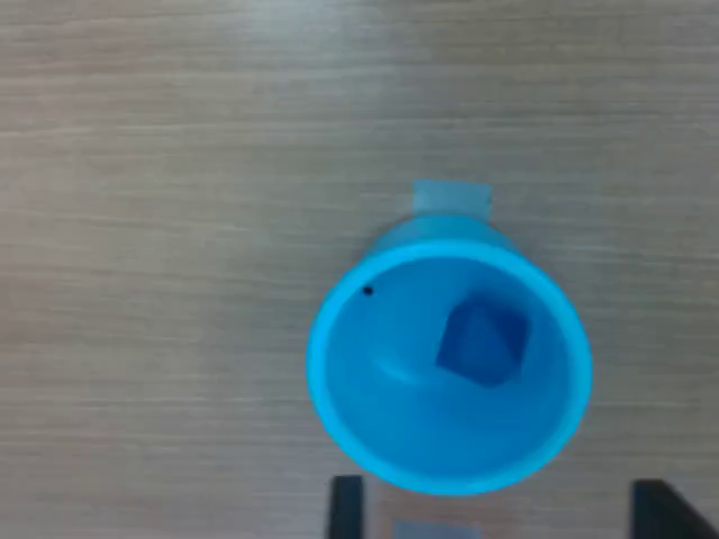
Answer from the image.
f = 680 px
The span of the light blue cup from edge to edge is 3.8 in.
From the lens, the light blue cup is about 11.9 in away.
